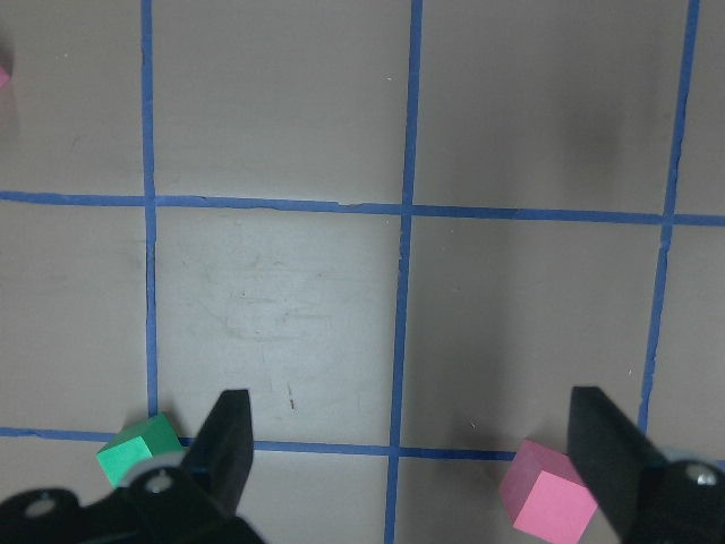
[request] Checking: how far is the spot at column 1, row 468 from my camera right now?
[reply] 21.1 inches
[request] farther from camera: the spot at column 448, row 419 than the spot at column 676, row 485?
[reply] Yes
[request] what depth is the spot at column 645, row 111 at
[reply] 18.5 inches
[request] camera to the spot at column 102, row 209 distance pls
[reply] 19.4 inches
[request] Tell me the distance between the camera and the spot at column 283, row 32.
[reply] 18.4 inches
[request] What's the z-distance of the spot at column 164, row 520 from the camera?
[reply] 3.5 inches
